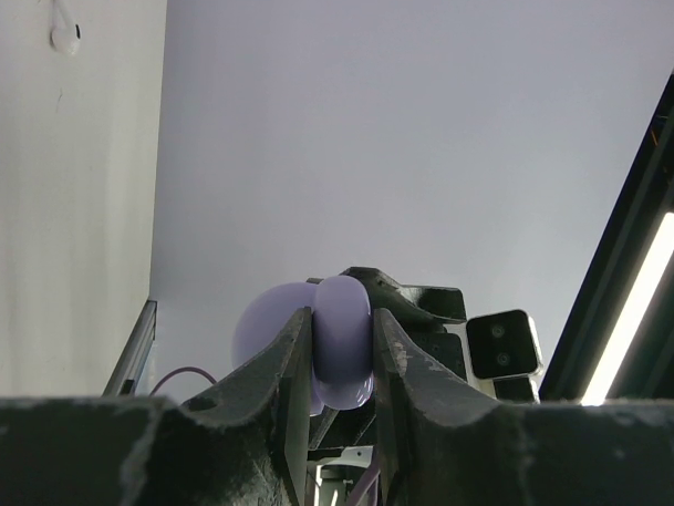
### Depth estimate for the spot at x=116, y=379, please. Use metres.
0.54 metres

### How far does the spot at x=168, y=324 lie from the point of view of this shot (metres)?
0.81 metres

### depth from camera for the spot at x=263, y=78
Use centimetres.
69 centimetres

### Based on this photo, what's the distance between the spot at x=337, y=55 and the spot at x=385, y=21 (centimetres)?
10 centimetres

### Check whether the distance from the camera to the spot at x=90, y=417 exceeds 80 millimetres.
no

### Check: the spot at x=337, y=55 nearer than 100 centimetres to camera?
yes

